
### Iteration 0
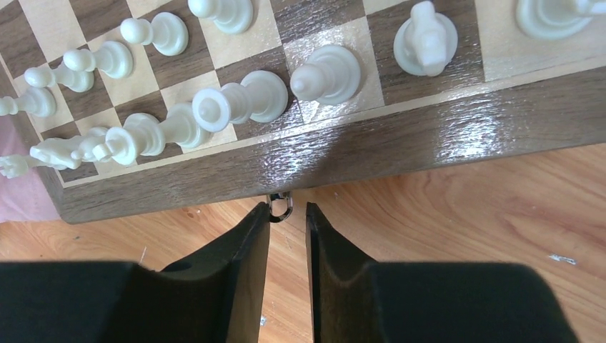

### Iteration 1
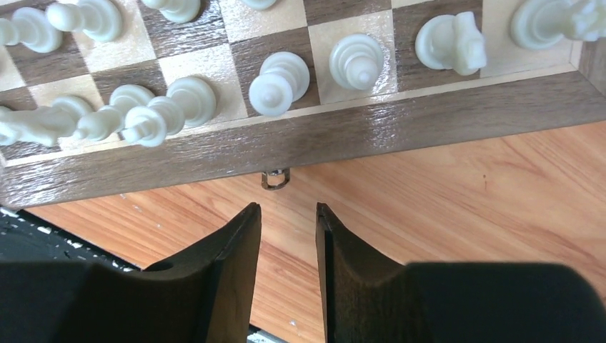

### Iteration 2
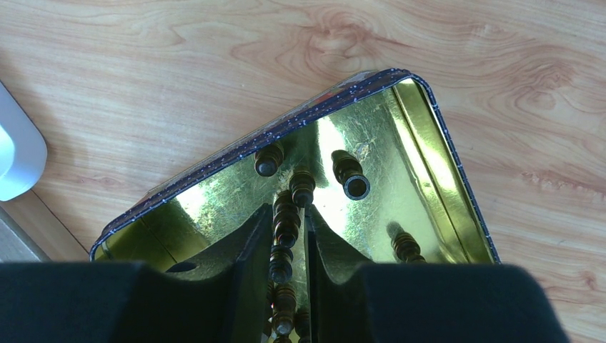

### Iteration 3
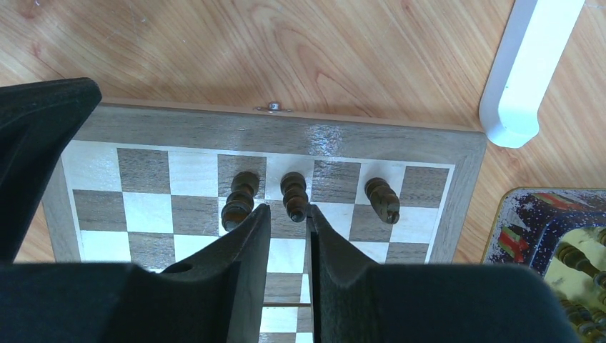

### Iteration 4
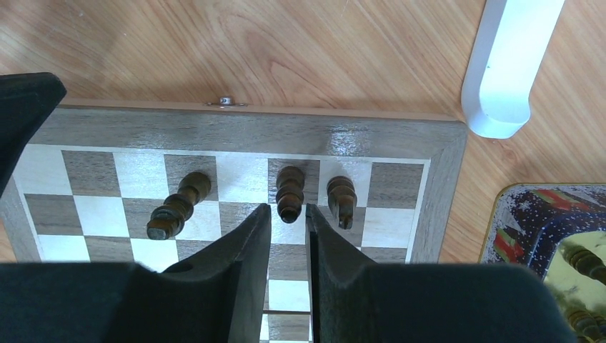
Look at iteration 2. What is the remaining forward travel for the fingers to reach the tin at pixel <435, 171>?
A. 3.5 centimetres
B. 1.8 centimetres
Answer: A.
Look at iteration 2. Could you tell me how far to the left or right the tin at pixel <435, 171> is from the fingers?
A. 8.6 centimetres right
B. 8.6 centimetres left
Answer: A.
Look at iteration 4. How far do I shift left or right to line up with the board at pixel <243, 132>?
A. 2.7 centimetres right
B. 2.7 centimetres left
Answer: B.
